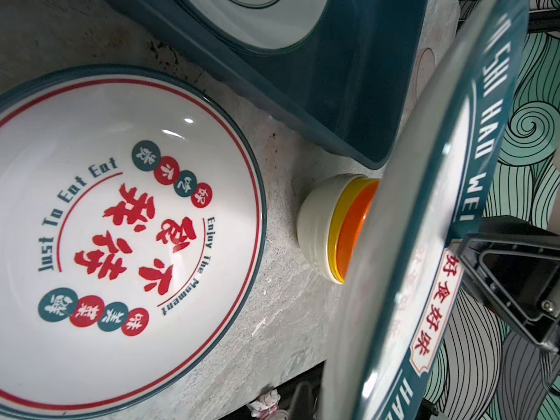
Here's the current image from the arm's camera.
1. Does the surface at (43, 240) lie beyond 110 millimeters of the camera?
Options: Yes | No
Yes
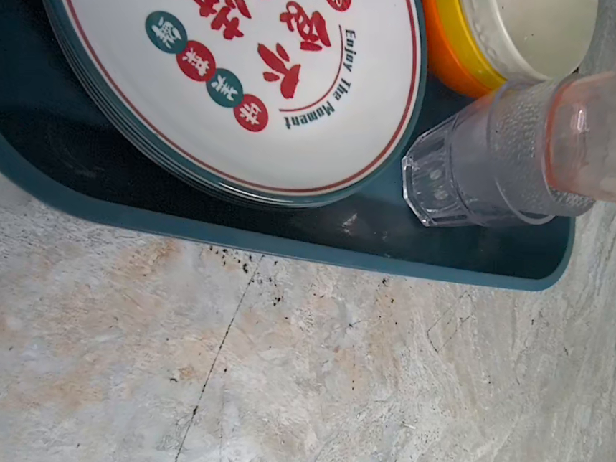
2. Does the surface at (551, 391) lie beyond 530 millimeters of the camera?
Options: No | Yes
No
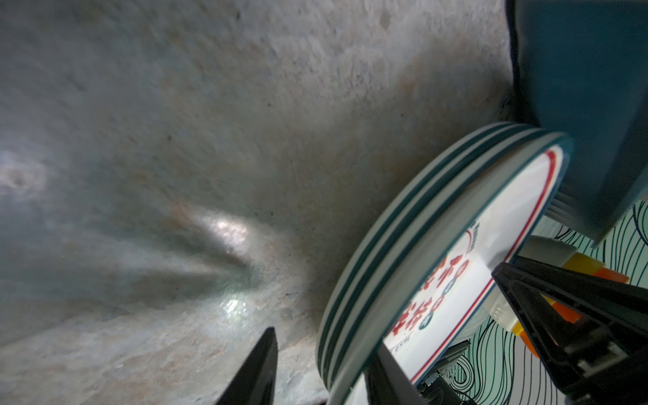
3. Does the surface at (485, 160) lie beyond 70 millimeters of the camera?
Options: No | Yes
Yes
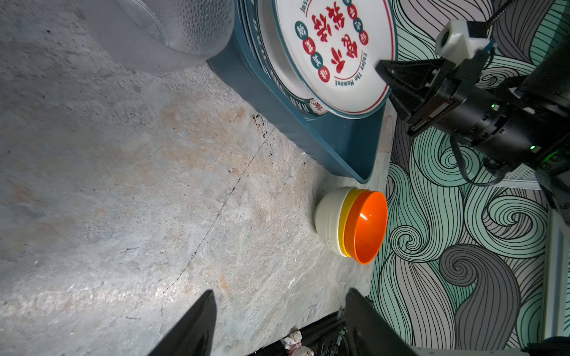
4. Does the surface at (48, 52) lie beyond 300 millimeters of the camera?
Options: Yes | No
No
